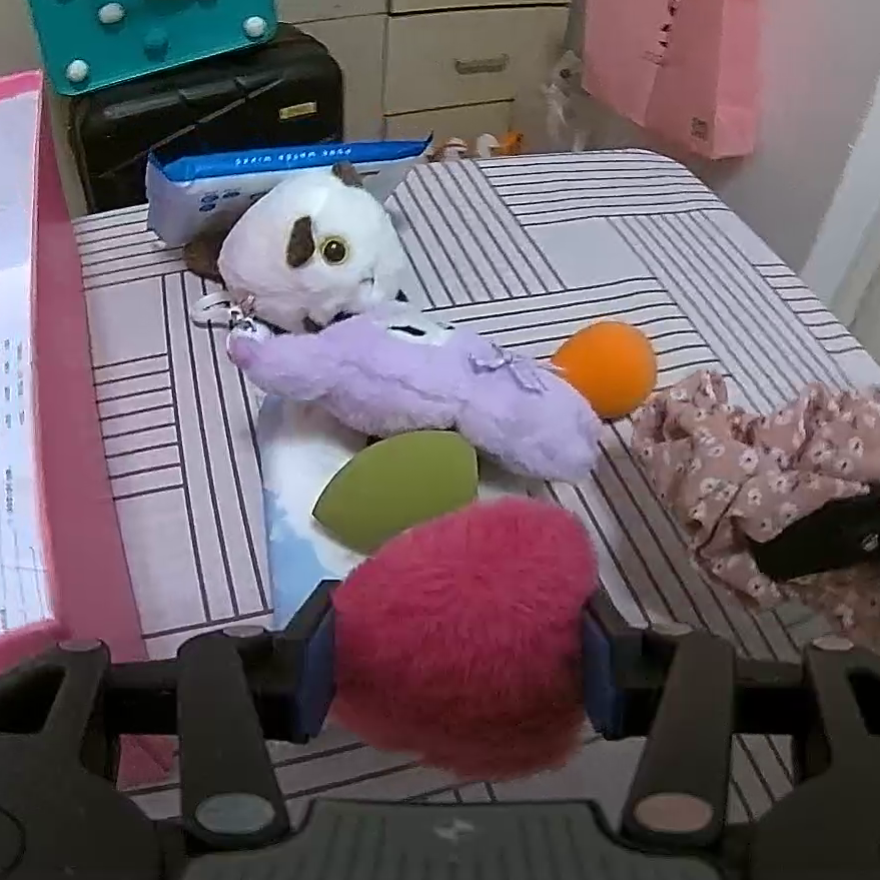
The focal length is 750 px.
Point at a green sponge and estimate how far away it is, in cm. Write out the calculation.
Position in the image: (408, 480)
Edge pixels: (321, 523), (472, 447)
Size in the image = sqrt((472 - 321)^2 + (523 - 447)^2) = 169 px
Actual size ≈ 5.3 cm
Depth = focal length * actual size / size in the image = 750 * 5.3 / 169 = 23.5 cm
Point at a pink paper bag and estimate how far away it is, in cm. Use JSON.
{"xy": [670, 5], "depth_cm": 87.3}
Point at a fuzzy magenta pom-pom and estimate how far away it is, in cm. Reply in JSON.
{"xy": [459, 638], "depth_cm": 13.1}
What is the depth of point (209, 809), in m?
0.060
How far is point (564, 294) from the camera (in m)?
0.379
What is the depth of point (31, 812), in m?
0.053
